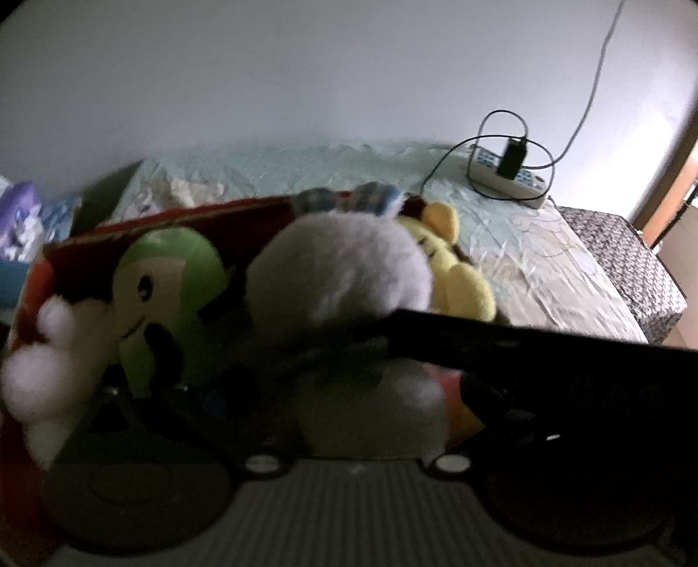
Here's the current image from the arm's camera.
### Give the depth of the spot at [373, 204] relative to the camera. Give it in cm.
18.0 cm

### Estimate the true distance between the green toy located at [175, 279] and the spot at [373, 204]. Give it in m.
0.114 m

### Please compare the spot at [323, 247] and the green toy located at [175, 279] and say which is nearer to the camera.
the spot at [323, 247]

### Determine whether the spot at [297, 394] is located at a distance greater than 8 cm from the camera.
yes

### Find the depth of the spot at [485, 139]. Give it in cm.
60.3 cm

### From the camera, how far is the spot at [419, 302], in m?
0.127 m

